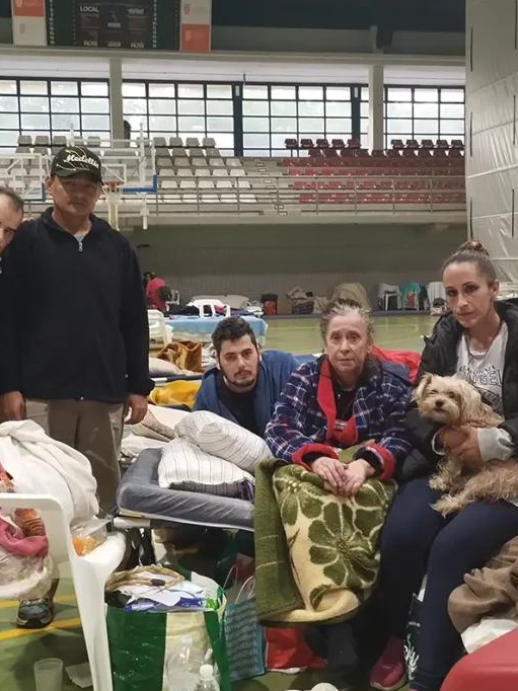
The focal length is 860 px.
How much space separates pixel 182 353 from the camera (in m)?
6.60

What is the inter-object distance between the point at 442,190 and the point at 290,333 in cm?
740

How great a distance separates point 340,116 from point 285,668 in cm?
2050

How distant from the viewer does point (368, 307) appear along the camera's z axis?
3108 millimetres

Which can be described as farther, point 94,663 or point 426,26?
point 426,26

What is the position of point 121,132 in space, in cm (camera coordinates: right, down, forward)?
(-311, -482, 1953)

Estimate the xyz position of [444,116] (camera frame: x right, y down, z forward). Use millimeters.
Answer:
(4825, -5969, 22461)

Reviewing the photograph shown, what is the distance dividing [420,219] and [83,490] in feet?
57.8

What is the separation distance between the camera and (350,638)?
2.77m

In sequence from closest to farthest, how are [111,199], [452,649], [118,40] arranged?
[452,649] → [111,199] → [118,40]

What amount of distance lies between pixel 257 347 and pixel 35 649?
4.93 feet

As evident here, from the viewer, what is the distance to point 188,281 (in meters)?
20.3

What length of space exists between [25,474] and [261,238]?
58.9 ft

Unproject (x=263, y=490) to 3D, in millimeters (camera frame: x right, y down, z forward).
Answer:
(14, 487, 2893)

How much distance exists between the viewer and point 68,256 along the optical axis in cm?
328

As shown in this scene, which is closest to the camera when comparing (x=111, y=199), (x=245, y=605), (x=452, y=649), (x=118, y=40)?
(x=452, y=649)

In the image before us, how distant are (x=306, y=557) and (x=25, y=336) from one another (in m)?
1.38

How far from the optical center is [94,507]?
9.60ft

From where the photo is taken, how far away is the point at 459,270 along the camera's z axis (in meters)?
2.74

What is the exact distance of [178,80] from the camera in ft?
68.0

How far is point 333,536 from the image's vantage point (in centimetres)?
275

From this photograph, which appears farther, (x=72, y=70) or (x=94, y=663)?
(x=72, y=70)

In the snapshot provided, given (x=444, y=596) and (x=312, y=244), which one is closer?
(x=444, y=596)
